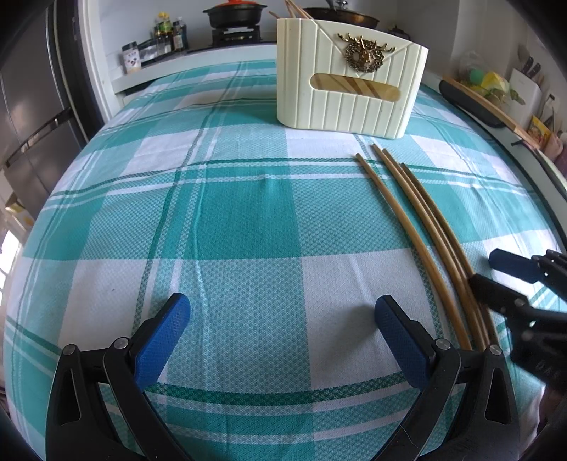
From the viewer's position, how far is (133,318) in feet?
0.329

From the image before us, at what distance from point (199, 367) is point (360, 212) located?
141 mm

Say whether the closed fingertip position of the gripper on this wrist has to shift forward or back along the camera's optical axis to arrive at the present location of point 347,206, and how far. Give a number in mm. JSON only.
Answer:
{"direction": "forward", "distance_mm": 22}

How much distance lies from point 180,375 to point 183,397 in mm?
12

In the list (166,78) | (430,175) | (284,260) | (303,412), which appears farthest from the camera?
(166,78)

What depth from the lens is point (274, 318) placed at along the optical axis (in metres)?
0.106

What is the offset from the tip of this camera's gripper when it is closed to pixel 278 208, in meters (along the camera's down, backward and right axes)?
(-0.053, -0.020, -0.002)

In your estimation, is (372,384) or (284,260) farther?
(284,260)

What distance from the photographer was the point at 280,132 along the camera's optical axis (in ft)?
0.706

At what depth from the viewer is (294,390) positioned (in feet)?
0.278

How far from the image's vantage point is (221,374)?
8.8 cm

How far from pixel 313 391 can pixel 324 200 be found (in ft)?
0.406

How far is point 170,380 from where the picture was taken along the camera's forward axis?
83 millimetres

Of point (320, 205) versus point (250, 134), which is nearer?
point (320, 205)

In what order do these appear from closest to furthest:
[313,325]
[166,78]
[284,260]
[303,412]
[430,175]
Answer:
[303,412] < [313,325] < [284,260] < [430,175] < [166,78]

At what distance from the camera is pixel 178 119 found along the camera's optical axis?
247mm

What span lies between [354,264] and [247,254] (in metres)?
0.064

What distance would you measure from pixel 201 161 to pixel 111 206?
0.096 meters

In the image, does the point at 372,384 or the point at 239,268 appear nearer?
the point at 372,384

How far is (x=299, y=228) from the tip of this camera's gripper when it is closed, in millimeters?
42

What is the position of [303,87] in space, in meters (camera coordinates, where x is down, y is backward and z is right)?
(-0.144, -0.179, 0.021)

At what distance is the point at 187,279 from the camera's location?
0.118 meters

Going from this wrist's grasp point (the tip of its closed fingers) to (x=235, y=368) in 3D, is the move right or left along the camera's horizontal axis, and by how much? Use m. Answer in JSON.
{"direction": "left", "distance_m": 0.022}

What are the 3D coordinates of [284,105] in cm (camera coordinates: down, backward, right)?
(-13.7, -20.3, 0.3)

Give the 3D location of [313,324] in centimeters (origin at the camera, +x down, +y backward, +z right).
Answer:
(4.6, -10.5, 1.6)

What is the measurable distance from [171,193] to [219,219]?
5.4cm

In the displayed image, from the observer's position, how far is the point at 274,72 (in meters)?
0.393
